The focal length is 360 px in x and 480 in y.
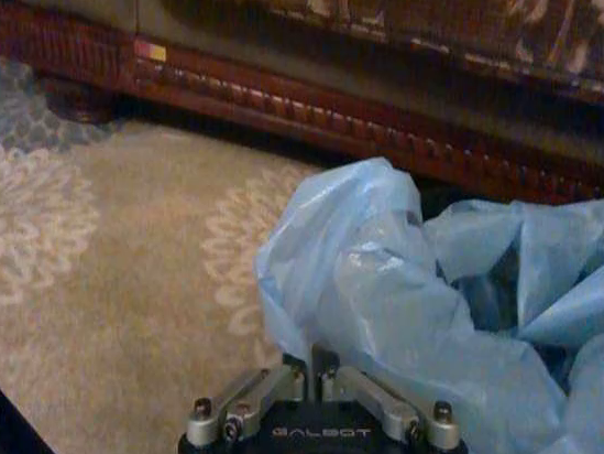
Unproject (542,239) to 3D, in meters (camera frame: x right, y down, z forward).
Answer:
(0.169, 0.007, 0.255)

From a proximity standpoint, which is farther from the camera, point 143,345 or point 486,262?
point 143,345

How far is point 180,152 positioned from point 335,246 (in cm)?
63.2

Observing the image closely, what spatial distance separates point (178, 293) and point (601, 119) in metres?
0.80

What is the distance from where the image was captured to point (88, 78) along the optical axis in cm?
66.5

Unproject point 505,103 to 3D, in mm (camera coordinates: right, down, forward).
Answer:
(381, -174, 684)

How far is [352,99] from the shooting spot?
0.69m

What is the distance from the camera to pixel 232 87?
26.57 inches

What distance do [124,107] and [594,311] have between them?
835 millimetres

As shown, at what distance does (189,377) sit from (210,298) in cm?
10.6

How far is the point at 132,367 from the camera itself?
430mm

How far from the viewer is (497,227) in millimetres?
263

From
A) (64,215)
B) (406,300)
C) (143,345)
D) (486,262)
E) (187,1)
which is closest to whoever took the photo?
(406,300)

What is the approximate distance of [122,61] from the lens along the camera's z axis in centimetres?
65.3

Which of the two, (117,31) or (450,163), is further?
(450,163)

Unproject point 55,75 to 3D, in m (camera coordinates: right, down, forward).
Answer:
(-0.475, -0.218, 0.679)

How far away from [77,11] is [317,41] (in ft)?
1.40

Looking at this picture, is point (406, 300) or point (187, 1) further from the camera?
point (187, 1)

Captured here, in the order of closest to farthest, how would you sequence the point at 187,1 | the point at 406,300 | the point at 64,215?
the point at 406,300
the point at 64,215
the point at 187,1

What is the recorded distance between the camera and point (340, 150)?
0.72 m

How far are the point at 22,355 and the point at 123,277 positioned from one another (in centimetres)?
13.9

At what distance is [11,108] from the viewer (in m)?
0.70

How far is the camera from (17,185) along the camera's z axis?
0.57m
